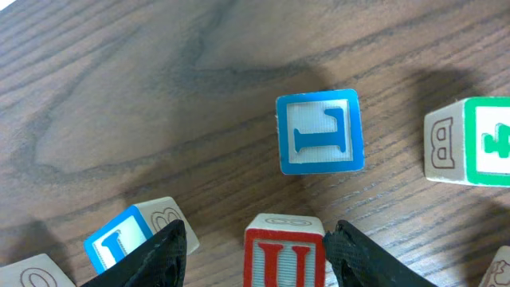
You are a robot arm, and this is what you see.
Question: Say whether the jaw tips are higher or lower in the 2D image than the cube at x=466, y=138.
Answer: In the 2D image, the jaw tips appear lower than the cube at x=466, y=138.

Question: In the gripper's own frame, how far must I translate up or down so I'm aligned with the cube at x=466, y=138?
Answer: It's 0.035 m up.

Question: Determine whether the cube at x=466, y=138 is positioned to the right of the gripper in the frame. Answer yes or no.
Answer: Yes.

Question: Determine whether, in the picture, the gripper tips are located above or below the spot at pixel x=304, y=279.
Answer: The gripper tips appear above the spot at pixel x=304, y=279 in the picture.

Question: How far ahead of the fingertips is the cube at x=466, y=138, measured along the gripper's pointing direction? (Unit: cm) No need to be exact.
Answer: Approximately 1 centimetre.

